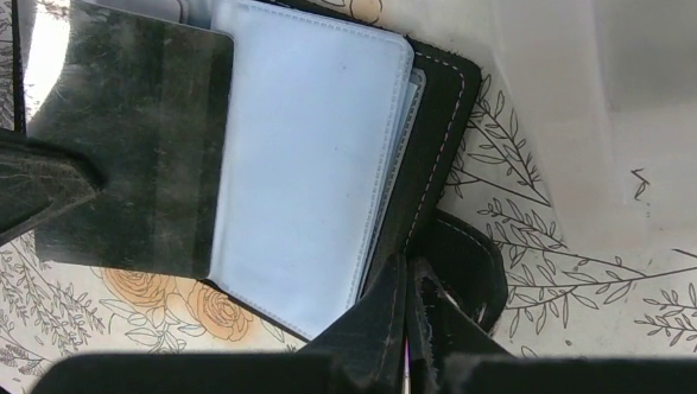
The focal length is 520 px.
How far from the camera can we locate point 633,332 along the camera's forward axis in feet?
0.420

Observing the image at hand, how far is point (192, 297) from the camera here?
0.651 ft

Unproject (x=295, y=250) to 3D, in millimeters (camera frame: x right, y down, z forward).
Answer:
(-16, 17, 160)

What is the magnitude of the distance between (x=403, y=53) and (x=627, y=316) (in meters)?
0.091

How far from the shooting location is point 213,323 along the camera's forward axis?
0.648 feet

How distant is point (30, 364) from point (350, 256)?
0.196 meters

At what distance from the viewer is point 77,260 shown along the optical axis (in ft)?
0.579

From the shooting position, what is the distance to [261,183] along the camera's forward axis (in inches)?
6.21

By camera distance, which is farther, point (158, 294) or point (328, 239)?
point (158, 294)

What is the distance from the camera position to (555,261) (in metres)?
0.133

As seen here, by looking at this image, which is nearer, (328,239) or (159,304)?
(328,239)

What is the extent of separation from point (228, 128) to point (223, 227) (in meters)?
0.032

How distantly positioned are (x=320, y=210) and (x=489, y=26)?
6.9 centimetres

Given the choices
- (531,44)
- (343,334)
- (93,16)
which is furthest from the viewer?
(93,16)

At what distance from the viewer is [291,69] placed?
14.4cm

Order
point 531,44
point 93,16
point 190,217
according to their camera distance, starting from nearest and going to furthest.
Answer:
point 531,44, point 93,16, point 190,217

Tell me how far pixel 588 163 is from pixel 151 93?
12.2 centimetres

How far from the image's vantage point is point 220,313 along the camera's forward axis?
194mm

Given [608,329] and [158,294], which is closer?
[608,329]

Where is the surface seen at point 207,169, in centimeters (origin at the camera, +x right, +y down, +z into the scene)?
(-4.3, -0.8, 16.3)

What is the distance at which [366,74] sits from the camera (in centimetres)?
13.5

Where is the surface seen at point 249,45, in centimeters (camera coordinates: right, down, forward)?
(-2.7, -4.2, 14.8)

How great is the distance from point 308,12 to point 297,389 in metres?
0.129
